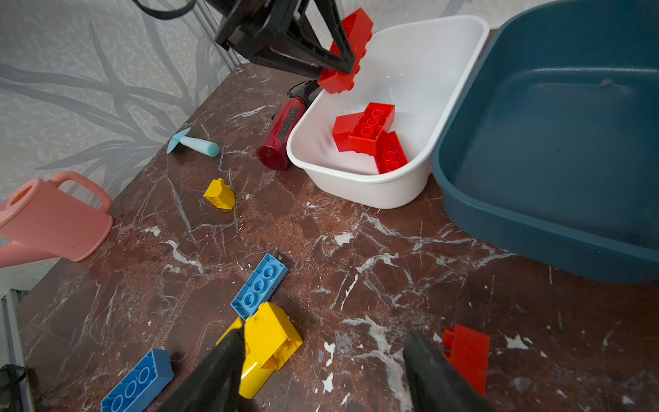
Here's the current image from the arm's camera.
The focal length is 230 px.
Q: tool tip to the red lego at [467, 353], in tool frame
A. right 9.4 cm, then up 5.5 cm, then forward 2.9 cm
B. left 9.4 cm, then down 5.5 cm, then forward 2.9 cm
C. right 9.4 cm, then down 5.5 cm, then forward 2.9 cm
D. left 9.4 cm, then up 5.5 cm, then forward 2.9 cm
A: C
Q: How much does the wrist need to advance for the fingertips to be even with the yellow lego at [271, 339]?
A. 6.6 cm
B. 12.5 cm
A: A
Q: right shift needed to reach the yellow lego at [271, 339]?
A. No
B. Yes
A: A
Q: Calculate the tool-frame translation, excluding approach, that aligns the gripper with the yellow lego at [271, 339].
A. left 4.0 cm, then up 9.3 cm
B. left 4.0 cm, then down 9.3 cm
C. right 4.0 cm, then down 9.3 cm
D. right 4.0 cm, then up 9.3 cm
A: B
